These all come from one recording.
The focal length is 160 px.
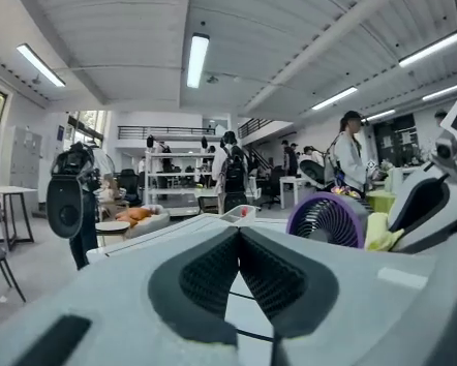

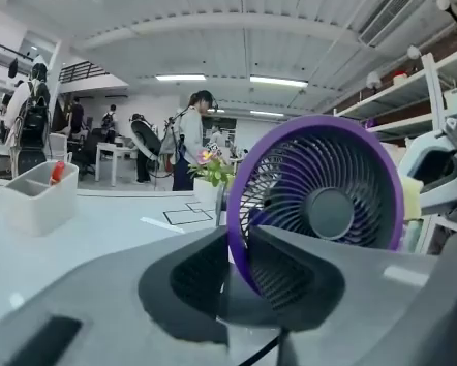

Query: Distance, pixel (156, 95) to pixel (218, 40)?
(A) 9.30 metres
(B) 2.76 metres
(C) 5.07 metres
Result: B
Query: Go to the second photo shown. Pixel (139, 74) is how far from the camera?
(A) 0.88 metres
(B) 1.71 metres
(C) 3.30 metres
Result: C
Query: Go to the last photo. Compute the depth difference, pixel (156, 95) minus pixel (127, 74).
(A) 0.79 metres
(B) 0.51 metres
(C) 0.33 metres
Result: A
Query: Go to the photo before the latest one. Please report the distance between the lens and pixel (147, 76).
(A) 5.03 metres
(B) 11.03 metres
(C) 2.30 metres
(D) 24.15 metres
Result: C
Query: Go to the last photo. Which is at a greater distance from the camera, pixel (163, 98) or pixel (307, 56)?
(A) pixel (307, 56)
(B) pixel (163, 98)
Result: B
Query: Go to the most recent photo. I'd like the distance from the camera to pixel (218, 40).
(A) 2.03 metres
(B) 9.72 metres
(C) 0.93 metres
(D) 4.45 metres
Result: A
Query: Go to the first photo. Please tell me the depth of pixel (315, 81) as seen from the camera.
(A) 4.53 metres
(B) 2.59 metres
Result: B
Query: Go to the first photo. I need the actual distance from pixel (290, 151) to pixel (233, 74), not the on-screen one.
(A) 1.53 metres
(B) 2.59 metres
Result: B
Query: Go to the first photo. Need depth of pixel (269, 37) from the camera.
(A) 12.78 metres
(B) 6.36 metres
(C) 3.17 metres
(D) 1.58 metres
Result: D
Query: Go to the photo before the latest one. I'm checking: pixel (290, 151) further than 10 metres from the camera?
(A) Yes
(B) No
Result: B
